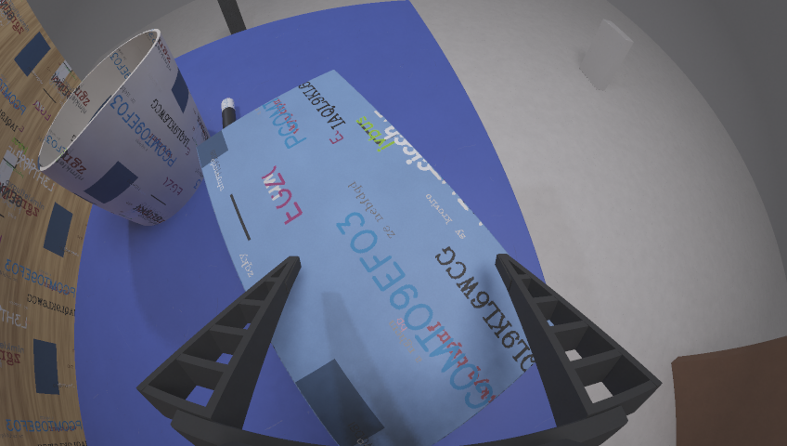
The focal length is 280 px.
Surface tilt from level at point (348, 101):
0 degrees
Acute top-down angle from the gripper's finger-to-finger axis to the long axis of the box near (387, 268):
55 degrees
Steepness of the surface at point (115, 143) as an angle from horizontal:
86 degrees
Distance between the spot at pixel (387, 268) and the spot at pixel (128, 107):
23.5 cm
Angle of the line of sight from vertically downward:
24 degrees
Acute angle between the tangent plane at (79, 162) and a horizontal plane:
88 degrees
